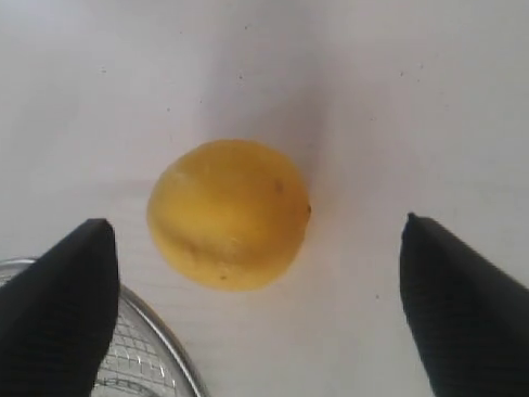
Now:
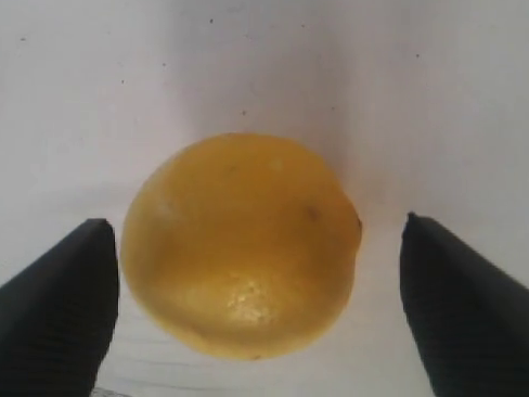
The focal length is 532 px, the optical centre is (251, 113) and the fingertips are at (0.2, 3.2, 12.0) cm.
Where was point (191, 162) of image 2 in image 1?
[205, 150]
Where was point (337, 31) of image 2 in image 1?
[321, 94]
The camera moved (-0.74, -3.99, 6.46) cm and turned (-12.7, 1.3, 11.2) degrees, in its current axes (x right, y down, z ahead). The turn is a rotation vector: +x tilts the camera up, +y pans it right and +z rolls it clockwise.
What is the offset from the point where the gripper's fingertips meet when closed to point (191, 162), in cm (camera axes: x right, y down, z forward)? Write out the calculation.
In image 1: (205, 150)
Lens distortion: small
Corrected for the turn = (205, 150) rotated by (12.7, -1.3, -11.2) degrees = (189, 42)
Disparity in y = 42 - 162 = -120 px
Pixels from centre = 42 - 113 = -71 px
Depth = (focal length * move down - pixels from centre * move ahead) / disparity = (532 * (-3.99) - (-71) * 6.46) / (-120) = (-2122.68 - (-458.66)) / (-120) = -1664.02 / (-120) = 13.9 cm
Right of the camera = (x - centre x) * depth / focal length = (191 - 251) * 13.9 / 532 = -1.6 cm
Down from the camera = (y - centre y) * depth / focal length = (162 - 113) * 13.9 / 532 = 1.3 cm
Offset = (right, down, depth) - fingertips = (-1.6, 1.3, 13.9) - (0.2, 3.2, 12.0) = (-1.8, -1.9, 1.9) cm
Between the fingers? no
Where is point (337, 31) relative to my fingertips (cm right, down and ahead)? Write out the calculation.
In image 1: (321, 94)
Lens distortion: small
Corrected for the turn = (321, 94) rotated by (12.7, -1.3, -11.2) degrees = (294, -39)
Disparity in y = -39 - 31 = -70 px
Pixels from centre = -39 - 113 = -152 px
Depth = (focal length * move down - pixels from centre * move ahead) / disparity = (532 * (-3.99) - (-152) * 6.46) / (-70) = (-2122.68 - (-981.92)) / (-70) = -1140.76 / (-70) = 16.3 cm
Right of the camera = (x - centre x) * depth / focal length = (337 - 251) * 16.3 / 532 = 2.6 cm
Down from the camera = (y - centre y) * depth / focal length = (31 - 113) * 16.3 / 532 = -2.5 cm
Offset = (right, down, depth) - fingertips = (2.6, -2.5, 16.3) - (0.2, 3.2, 12.0) = (2.4, -5.7, 4.3) cm
Between the fingers? no
